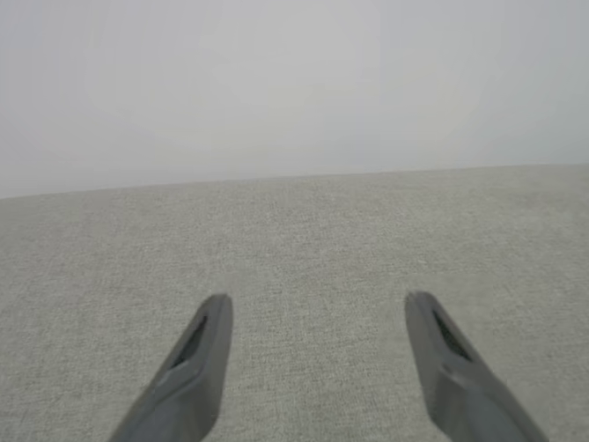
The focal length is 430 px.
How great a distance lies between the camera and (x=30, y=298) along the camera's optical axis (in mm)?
276

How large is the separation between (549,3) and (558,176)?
27.9 cm

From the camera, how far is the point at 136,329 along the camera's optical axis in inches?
9.61

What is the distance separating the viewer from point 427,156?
2.049ft

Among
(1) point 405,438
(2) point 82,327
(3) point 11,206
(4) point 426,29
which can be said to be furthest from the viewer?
(4) point 426,29

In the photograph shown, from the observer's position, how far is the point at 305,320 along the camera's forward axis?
0.786 ft

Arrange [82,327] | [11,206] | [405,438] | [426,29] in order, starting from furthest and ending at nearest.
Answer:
[426,29] → [11,206] → [82,327] → [405,438]

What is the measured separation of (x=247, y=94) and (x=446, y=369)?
1.702 ft

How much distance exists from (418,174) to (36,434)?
35.1 centimetres

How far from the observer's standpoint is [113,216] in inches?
14.37

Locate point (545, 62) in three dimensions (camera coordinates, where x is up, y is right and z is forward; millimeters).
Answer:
(217, 341, 574)

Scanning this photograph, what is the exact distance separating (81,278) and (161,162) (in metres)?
0.319

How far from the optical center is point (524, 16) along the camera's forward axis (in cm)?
54.1

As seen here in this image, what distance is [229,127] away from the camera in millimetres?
572

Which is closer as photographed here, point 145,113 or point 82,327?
point 82,327

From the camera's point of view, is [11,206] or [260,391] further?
[11,206]

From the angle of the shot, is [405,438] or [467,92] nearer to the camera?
[405,438]

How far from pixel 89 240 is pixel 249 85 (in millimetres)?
299

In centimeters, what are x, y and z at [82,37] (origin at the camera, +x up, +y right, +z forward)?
(20.4, -23.5, 50.2)

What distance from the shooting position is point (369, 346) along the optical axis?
221 mm

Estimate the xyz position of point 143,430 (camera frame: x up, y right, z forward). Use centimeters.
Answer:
(-3.3, -2.4, 6.8)

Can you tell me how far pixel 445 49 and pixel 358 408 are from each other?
19.68 inches

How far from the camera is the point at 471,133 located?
61.5cm
